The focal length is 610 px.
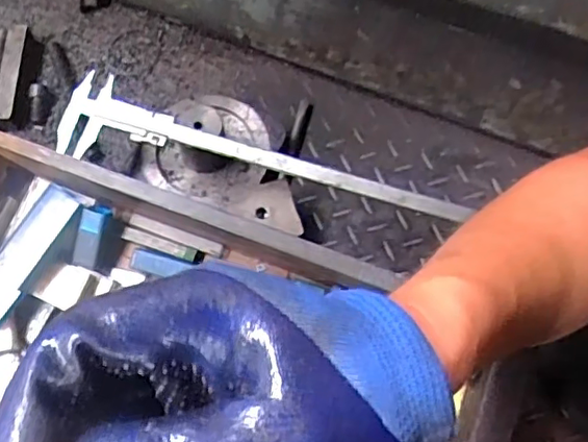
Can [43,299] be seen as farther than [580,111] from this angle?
No

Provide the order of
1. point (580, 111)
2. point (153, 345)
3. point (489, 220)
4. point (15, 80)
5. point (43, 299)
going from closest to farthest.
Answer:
point (153, 345) < point (489, 220) < point (43, 299) < point (580, 111) < point (15, 80)

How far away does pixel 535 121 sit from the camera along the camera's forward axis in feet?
2.027

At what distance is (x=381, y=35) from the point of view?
599mm

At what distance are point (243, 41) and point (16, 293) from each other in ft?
1.212

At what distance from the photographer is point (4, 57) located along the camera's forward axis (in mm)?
675

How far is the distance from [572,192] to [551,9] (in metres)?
0.172

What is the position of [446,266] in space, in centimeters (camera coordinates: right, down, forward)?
(6.5, 2.0, 27.6)

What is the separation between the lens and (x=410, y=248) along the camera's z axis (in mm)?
641

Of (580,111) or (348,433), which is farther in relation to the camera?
(580,111)

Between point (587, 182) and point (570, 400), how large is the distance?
300mm

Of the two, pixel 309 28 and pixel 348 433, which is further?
pixel 309 28

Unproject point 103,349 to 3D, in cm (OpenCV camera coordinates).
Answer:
(-5.5, 3.7, 16.9)

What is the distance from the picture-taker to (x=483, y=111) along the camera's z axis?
64.9 centimetres

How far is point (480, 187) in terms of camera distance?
2.179 ft

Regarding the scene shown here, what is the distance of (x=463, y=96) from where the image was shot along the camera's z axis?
0.632 metres

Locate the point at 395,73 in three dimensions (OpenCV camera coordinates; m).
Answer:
(0.100, -0.150, 0.638)

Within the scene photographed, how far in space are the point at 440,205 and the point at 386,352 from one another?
1.273ft

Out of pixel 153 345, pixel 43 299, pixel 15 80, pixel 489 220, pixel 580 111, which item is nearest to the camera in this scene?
pixel 153 345

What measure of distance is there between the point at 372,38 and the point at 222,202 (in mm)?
218

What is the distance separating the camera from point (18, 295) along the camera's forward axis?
0.519 m

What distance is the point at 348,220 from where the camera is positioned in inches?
25.47

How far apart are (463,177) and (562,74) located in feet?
0.480
